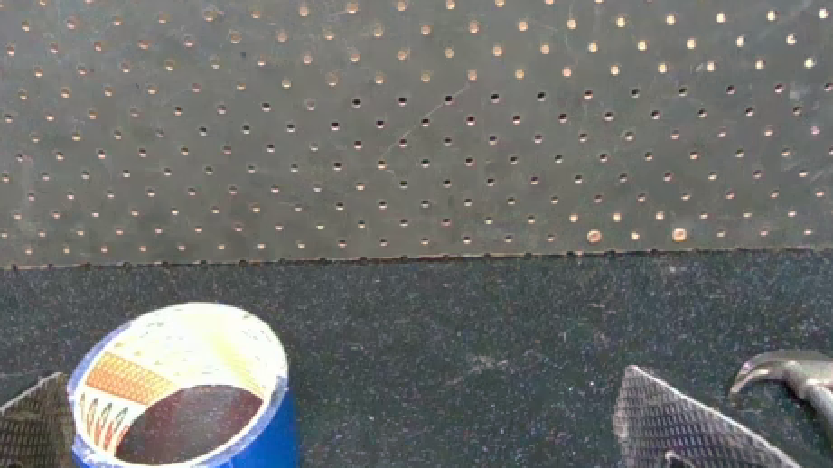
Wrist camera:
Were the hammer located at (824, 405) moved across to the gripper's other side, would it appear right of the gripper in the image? No.
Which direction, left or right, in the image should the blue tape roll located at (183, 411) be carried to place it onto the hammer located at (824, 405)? Right.
